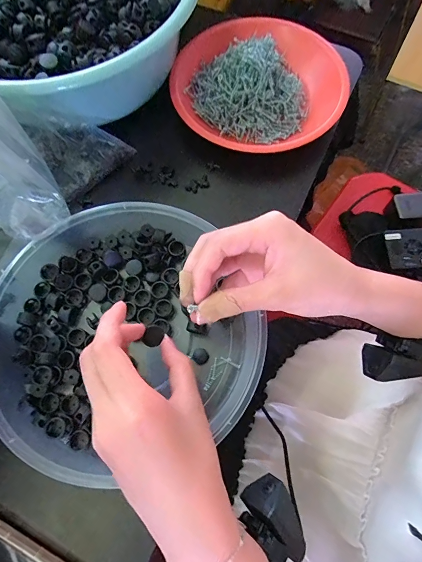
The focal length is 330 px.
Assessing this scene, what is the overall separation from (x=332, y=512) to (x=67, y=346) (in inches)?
12.18

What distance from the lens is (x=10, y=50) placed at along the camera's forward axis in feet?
1.12

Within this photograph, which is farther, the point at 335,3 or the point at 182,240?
the point at 335,3

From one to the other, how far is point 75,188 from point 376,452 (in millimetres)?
393

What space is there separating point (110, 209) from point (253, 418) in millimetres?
345

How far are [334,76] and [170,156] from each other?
0.680 ft

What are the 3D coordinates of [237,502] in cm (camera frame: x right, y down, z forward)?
(3.5, 29.2, 42.1)

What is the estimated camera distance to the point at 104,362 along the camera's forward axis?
0.18 meters

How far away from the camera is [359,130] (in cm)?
145.9

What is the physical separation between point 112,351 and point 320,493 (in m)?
0.30

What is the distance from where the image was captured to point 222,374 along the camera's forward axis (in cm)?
28.7

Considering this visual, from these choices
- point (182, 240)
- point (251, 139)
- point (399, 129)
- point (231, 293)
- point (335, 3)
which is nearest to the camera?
point (231, 293)

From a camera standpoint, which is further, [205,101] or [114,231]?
[205,101]

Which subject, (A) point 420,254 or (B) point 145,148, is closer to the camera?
(B) point 145,148

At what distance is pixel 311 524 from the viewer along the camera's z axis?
1.142ft

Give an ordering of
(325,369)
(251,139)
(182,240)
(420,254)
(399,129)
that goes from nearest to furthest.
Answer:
(182,240)
(251,139)
(325,369)
(420,254)
(399,129)

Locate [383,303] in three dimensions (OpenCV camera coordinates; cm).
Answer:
(12.5, 1.7, 23.7)

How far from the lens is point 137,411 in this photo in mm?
178

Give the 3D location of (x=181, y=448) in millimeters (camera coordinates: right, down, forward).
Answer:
(-17, 97, 187)

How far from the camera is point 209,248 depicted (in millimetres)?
218

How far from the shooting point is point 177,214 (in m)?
0.31

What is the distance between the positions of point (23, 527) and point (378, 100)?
1.72 metres

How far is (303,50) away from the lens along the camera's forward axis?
1.312 feet
